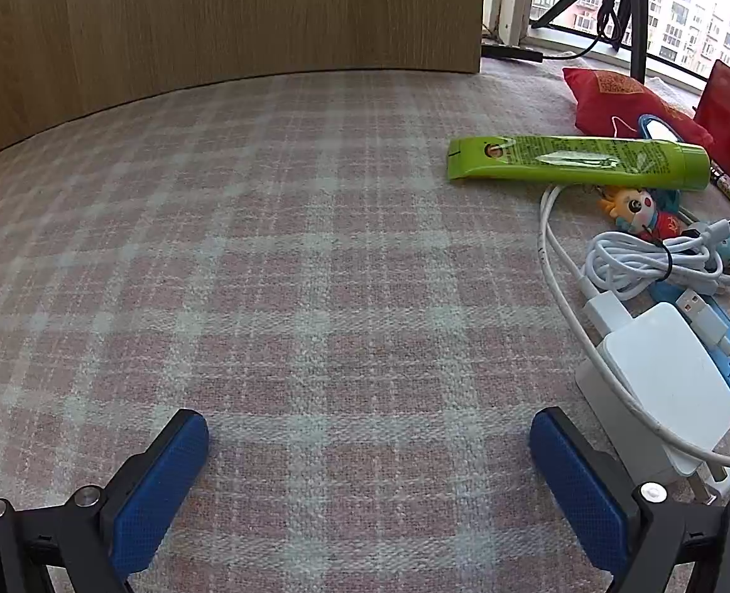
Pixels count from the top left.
Q: Need the farther of the point at (x=151, y=553) and the point at (x=39, y=280) from the camera.
A: The point at (x=39, y=280) is the more distant one.
Q: The point at (x=372, y=27) or the point at (x=195, y=155): which one is farther away from the camera?
A: I'd go with the point at (x=372, y=27).
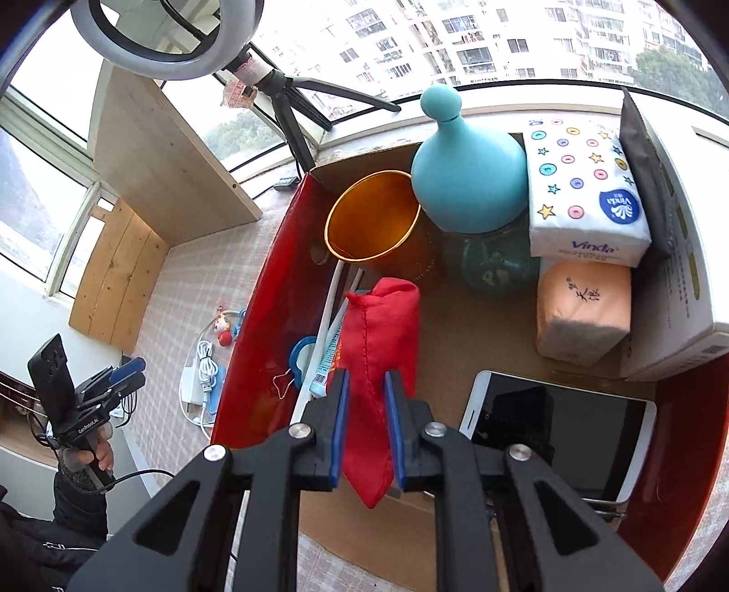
Q: Need the farther of the point at (x=384, y=482) and the point at (x=180, y=215) from the camera.
A: The point at (x=180, y=215) is the more distant one.
Q: The point at (x=533, y=374) or the point at (x=457, y=168): which one is farther away from the camera?
A: I'd go with the point at (x=533, y=374).
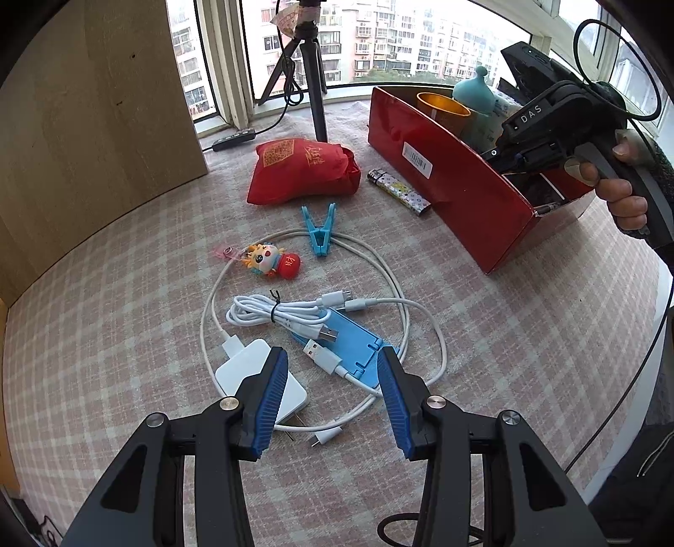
Q: Need the farther of the point at (x=364, y=428) and the point at (x=245, y=271) from the camera.
A: The point at (x=245, y=271) is the more distant one.
Q: The point at (x=336, y=98) or the point at (x=125, y=195): which one is farther away from the camera?
A: I'd go with the point at (x=336, y=98).
